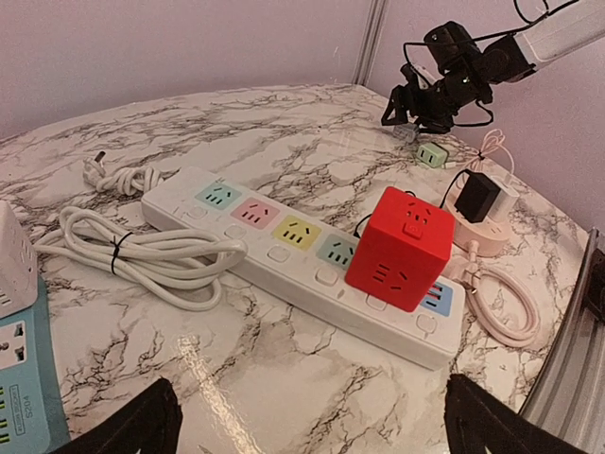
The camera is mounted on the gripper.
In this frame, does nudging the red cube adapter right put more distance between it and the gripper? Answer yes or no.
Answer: yes
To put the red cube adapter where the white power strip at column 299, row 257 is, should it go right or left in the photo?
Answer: left
